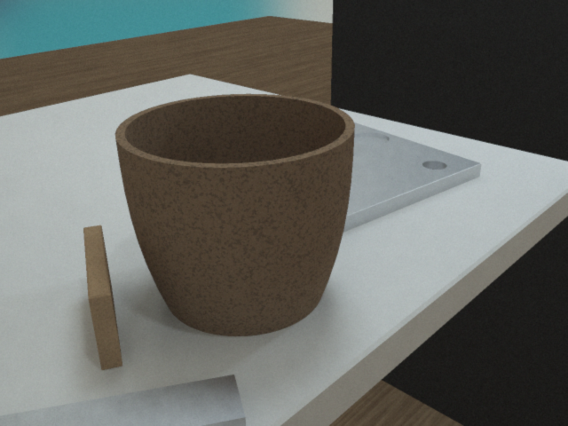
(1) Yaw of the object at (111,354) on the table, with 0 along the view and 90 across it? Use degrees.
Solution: About 18 degrees
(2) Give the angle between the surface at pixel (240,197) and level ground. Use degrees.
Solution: About 89 degrees
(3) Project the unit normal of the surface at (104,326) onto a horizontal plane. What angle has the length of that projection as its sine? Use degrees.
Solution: About 90 degrees
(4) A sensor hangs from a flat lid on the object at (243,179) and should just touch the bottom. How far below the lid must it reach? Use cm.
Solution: About 9.7 centimetres
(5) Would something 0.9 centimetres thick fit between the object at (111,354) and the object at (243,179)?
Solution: Yes
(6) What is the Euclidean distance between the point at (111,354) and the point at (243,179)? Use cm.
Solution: About 11.2 centimetres
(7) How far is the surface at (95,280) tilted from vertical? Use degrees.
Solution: About 90 degrees
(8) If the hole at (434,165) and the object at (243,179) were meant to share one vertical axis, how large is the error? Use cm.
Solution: About 22.6 centimetres
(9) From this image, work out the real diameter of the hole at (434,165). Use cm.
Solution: About 2.0 centimetres
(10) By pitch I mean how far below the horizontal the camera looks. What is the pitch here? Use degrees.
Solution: About 26 degrees
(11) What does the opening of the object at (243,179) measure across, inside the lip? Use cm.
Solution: About 11.6 centimetres
